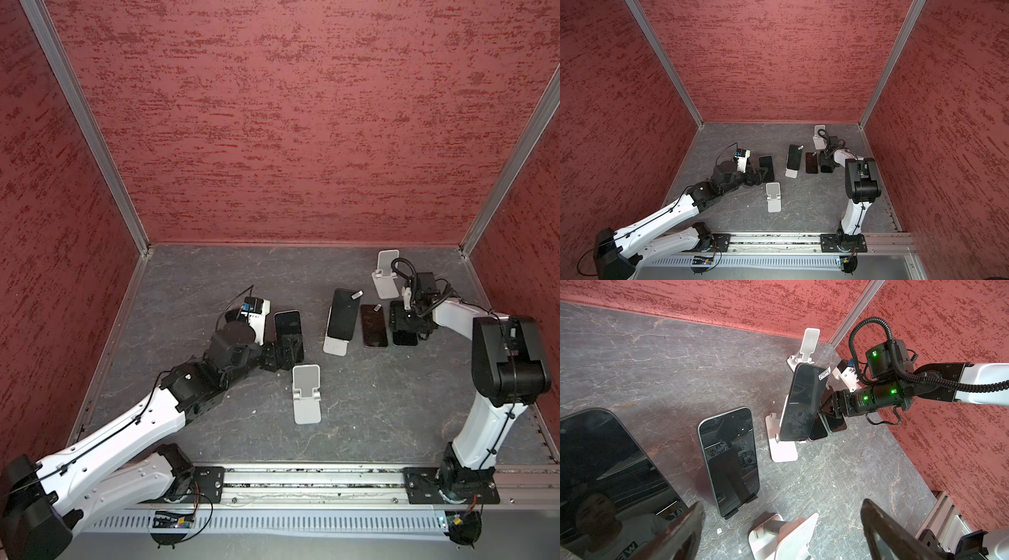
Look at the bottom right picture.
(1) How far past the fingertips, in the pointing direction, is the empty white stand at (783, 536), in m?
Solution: 0.039 m.
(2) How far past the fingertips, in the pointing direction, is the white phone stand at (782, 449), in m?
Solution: 0.228 m.
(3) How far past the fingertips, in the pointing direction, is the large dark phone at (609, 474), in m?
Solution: 0.035 m.
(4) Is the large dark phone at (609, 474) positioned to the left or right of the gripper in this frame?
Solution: Left.
